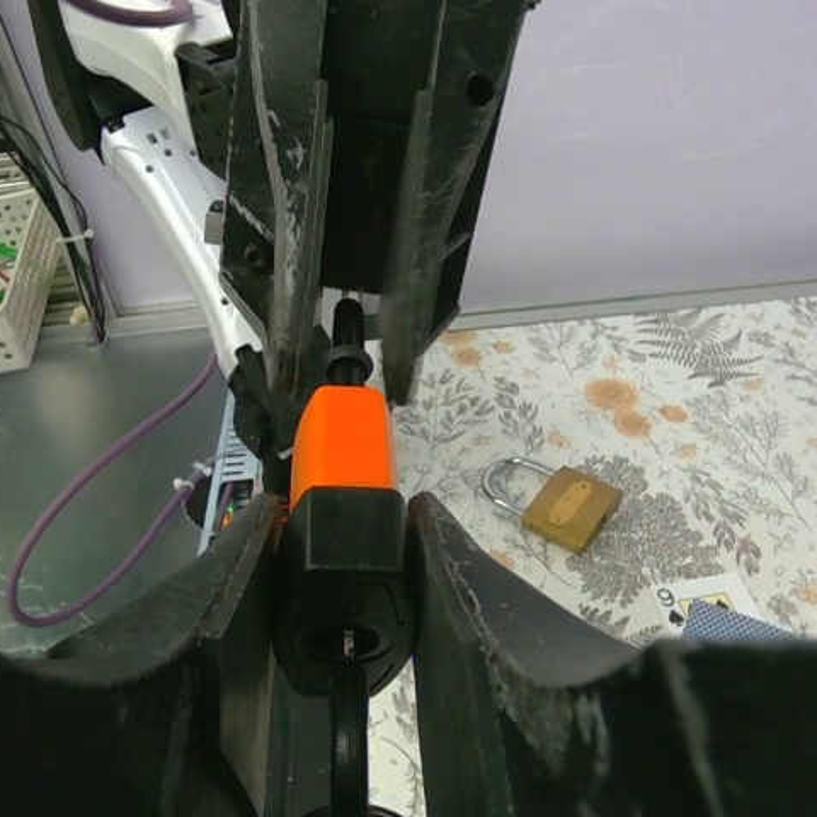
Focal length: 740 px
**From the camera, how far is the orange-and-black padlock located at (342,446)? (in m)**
0.124m

